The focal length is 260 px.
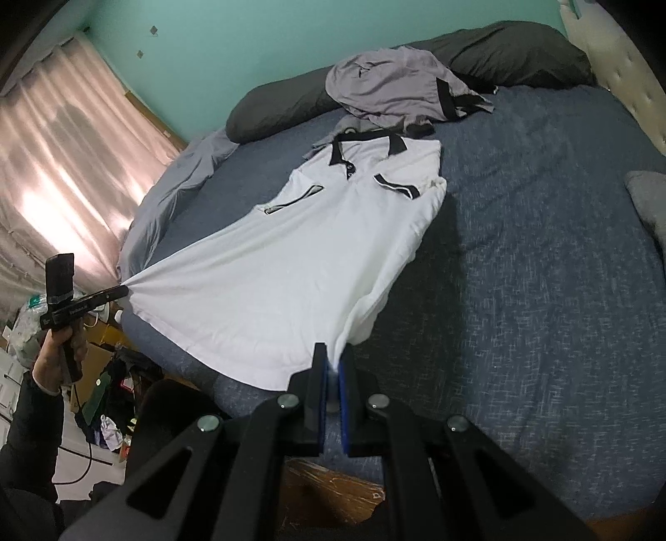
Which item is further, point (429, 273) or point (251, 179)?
point (251, 179)

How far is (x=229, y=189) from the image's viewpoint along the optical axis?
91.7 cm

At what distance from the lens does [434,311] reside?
1.079ft

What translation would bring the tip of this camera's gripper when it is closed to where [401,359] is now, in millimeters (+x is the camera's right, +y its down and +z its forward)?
(88, 57, 183)

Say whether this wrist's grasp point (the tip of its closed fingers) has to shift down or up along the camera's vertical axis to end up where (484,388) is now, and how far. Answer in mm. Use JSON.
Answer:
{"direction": "down", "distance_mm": 79}

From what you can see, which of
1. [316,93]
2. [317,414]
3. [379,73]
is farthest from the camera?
[316,93]

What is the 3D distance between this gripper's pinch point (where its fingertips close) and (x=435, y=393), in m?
0.204

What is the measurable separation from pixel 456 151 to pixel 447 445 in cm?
60.6

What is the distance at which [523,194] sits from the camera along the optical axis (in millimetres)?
344

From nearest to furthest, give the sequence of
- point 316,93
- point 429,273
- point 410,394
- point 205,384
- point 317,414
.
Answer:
point 317,414 < point 410,394 < point 429,273 < point 205,384 < point 316,93

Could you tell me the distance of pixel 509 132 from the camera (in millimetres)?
433

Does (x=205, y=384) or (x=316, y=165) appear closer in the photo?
(x=205, y=384)

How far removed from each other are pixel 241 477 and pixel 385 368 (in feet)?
0.952

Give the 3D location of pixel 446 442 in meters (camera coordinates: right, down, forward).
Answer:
(0.034, 0.046, 0.060)

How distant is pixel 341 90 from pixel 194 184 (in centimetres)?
84.9

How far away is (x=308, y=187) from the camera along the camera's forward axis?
0.617 metres

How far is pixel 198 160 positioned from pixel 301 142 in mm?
786

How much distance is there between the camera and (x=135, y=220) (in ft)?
3.627

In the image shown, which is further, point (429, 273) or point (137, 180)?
point (137, 180)

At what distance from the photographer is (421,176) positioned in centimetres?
45.8

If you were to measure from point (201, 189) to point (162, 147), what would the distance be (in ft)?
3.346

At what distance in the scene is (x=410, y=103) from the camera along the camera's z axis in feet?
1.928

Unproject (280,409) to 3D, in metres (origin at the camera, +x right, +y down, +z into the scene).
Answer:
(-0.017, 0.039, 0.074)

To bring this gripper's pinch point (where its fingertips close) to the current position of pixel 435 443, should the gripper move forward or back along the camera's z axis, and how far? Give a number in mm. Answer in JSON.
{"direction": "back", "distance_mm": 67}

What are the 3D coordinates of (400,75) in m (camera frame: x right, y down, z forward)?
(0.214, -0.665, 0.576)

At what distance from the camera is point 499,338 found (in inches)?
10.27

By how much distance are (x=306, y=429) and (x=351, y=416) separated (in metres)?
0.015
